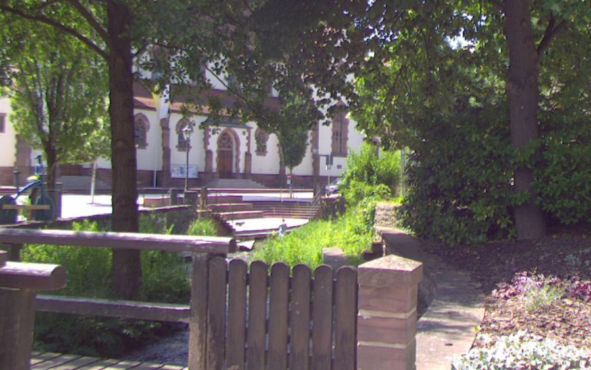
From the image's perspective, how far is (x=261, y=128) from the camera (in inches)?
620

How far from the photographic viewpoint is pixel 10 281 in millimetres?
11566

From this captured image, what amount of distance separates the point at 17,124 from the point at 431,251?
1827 cm

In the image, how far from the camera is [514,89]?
36.0ft

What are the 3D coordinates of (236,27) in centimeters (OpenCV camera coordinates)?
(-125, -334, 1445)

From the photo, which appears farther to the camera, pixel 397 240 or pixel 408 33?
pixel 408 33

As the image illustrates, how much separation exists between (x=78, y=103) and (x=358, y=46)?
42.7ft

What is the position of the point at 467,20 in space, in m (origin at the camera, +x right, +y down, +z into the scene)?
(4.23, -3.89, 15.55)

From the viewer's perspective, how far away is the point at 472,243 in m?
11.2

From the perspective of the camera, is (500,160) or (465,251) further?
(500,160)

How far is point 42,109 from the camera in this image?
971 inches

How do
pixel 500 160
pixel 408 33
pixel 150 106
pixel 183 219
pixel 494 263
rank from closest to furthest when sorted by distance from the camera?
pixel 494 263, pixel 500 160, pixel 408 33, pixel 183 219, pixel 150 106

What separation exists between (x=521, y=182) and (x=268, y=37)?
537 cm

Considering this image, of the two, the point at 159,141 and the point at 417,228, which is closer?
the point at 417,228

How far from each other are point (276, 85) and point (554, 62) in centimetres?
724

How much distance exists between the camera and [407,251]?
37.1ft

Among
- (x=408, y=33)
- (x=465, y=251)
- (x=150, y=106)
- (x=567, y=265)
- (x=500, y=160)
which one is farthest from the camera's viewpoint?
(x=150, y=106)

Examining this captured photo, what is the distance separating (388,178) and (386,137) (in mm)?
3453

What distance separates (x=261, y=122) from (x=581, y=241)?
326 inches

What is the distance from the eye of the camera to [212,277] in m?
20.3

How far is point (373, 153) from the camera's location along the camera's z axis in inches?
790

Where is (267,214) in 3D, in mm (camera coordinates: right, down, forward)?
(-1696, 1847, 42765)

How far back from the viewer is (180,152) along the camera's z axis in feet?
193
